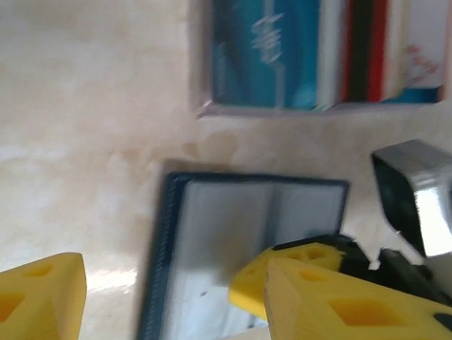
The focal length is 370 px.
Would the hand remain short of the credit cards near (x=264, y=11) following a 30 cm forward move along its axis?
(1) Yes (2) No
2

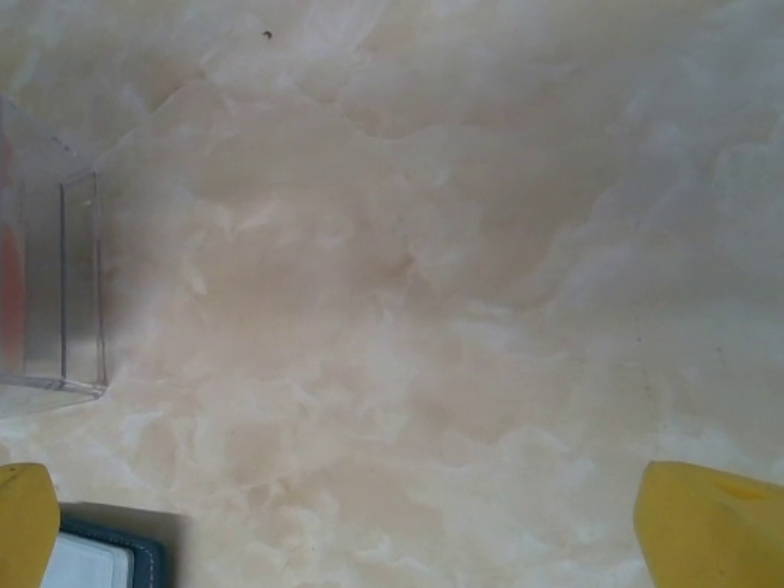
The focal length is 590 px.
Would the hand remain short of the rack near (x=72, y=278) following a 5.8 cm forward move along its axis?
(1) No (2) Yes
2

